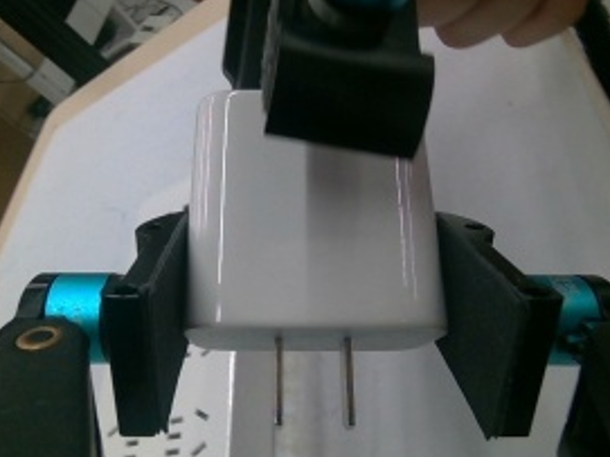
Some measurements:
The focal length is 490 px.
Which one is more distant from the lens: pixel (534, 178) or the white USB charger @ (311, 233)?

Pixel (534, 178), I'd say.

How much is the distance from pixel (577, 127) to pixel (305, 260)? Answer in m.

They're about 0.175 meters apart.

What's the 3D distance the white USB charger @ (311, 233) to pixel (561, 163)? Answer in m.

Looks like 0.158 meters.

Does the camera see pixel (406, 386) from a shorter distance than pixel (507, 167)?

Yes

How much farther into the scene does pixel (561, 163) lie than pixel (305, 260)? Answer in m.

Pixel (561, 163) sits 0.120 meters further back.

